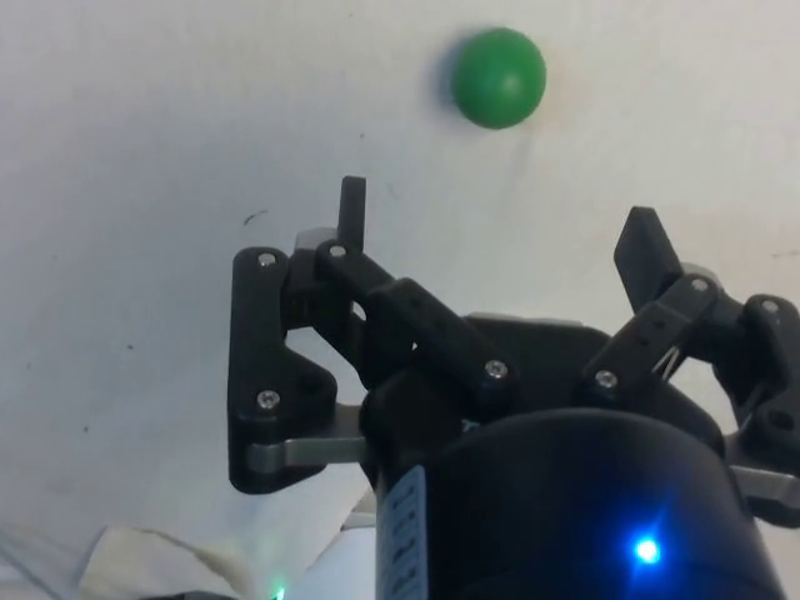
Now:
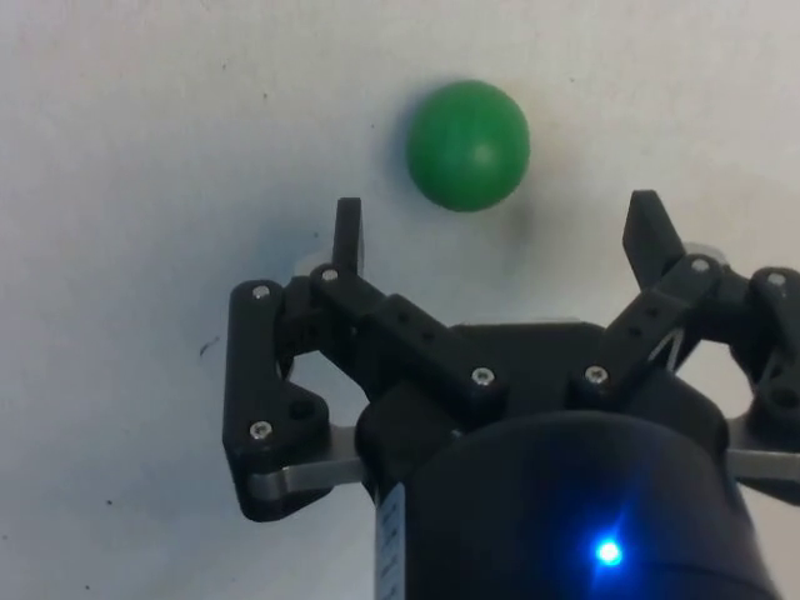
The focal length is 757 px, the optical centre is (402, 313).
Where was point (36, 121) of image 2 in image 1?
[165, 0]
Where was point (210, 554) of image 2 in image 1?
[204, 412]
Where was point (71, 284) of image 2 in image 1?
[154, 143]
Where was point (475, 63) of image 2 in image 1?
[513, 18]
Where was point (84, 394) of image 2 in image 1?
[137, 243]
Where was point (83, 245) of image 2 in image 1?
[173, 111]
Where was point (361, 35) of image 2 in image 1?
out of view
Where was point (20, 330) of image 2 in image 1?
[100, 176]
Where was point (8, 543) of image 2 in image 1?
[30, 373]
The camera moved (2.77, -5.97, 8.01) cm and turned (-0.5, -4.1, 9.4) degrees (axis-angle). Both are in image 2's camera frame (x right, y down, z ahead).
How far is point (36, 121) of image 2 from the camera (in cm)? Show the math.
Match in image 1: (165, 0)
Lens distortion: small
With the camera's turn undone = (165, 0) rotated by (0.5, 4.1, -9.4) degrees = (175, 37)
Parallax in x = 175 - 36 = 139 px
Pixels from centre = 175 - 402 = -227 px
Depth = (focal length * move right - pixels from centre * move ahead) / parallax = (757 * 2.77 - (-227) * 8.01) / 139 = (2096.89 - (-1818.27)) / 139 = 3915.16 / 139 = 28.2 cm
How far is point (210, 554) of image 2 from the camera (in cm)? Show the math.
Match in image 1: (204, 412)
Lens distortion: small
With the camera's turn undone = (204, 412) rotated by (0.5, 4.1, -9.4) degrees = (279, 430)
Parallax in y = 430 - 554 = -124 px
Pixels from centre = 430 - 313 = 117 px
Depth = (focal length * move down - pixels from centre * move ahead) / parallax = (757 * (-5.97) - 117 * 8.01) / (-124) = (-4519.29 - 937.17) / (-124) = -5456.46 / (-124) = 44.0 cm
